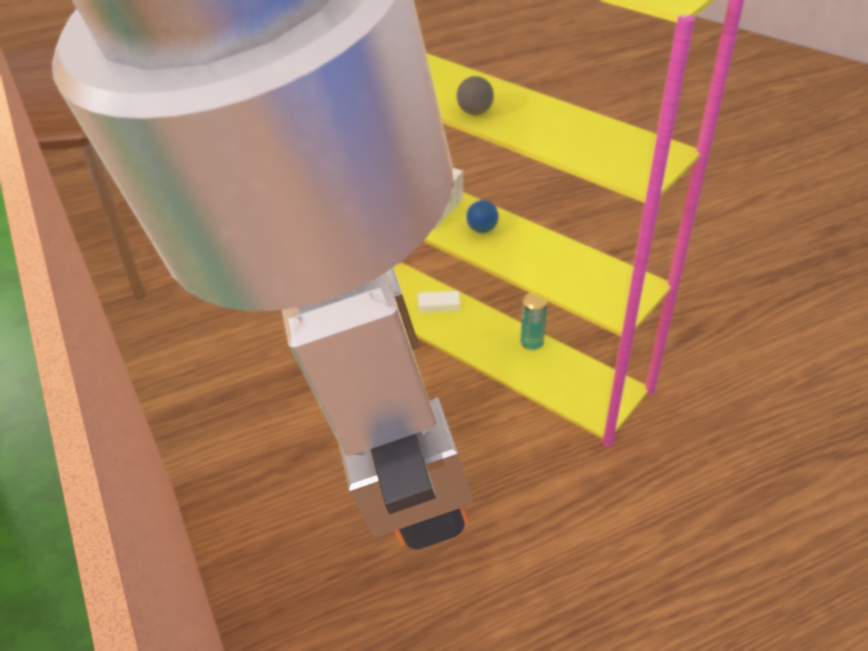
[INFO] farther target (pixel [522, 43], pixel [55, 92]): pixel [522, 43]
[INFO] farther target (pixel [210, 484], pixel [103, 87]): pixel [210, 484]
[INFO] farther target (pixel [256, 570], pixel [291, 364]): pixel [291, 364]
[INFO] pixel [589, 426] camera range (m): 1.8
